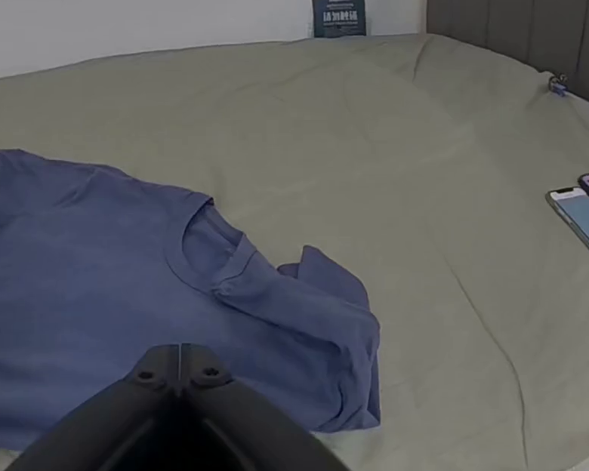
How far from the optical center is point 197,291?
0.365 metres

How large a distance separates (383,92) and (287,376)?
2.014ft

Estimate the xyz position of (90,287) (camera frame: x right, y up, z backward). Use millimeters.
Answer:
(-184, -53, -361)

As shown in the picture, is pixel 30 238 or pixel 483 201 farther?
pixel 483 201

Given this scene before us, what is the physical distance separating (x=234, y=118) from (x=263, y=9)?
2.242 feet

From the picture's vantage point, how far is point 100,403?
80mm

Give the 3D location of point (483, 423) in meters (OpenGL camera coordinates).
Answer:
(0.149, -0.143, -0.295)

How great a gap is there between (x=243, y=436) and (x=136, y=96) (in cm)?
81.1

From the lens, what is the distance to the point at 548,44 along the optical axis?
76.4cm

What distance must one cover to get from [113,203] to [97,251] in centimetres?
9.0

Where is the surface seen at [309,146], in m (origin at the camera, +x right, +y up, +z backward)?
(0.024, 0.125, -0.601)

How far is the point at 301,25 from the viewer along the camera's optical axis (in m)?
1.221

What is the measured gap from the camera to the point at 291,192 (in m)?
0.513

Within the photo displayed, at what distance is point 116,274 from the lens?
1.246ft

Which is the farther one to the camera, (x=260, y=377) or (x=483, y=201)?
(x=483, y=201)

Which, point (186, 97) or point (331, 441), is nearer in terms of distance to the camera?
point (331, 441)

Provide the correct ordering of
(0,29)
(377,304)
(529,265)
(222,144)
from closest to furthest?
(377,304) < (529,265) < (222,144) < (0,29)

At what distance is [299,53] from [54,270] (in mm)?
833

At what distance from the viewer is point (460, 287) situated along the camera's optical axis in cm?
40.2

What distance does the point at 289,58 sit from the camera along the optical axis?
0.952 meters

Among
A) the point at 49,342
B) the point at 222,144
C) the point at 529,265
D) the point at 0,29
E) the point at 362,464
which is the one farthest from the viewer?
the point at 0,29

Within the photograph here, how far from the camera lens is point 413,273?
41.6cm

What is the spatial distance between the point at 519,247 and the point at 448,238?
8.4 centimetres
